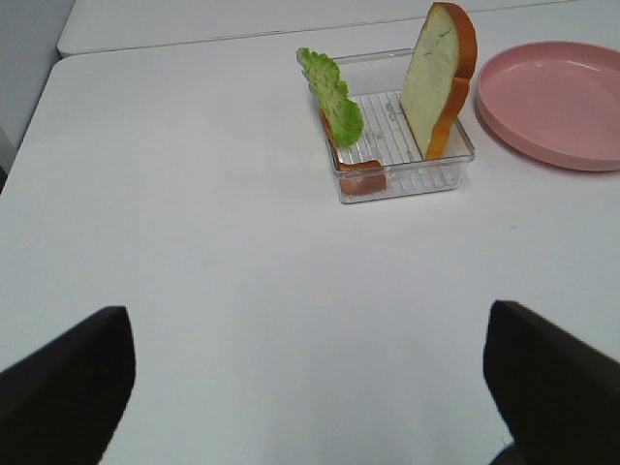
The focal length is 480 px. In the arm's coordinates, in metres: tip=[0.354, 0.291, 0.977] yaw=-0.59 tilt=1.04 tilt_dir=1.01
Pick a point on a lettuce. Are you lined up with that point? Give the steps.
Lettuce: pixel (322, 72)
Spot straight below the gripper: below the picture
Error right in the picture ≈ 0.011 m
Error up in the picture ≈ 0.373 m
Picture right, in the arm's axes = (cos(yaw), sin(yaw)) = (cos(-0.59), sin(-0.59)) = (0.831, -0.556)
Picture up, in the arm's axes = (-sin(yaw), cos(yaw)) = (0.556, 0.831)
Move = error right * picture right + error up * picture up = 0.011 * (0.831, -0.556) + 0.373 * (0.556, 0.831) = (0.217, 0.304) m
New position = tip + move = (0.354, 0.291) + (0.217, 0.304) = (0.571, 0.595) m
Length of the move = sqrt(0.217^2 + 0.304^2) = 0.374 m
Lined up (within 0.02 m)? 0.374 >= 0.02, so no
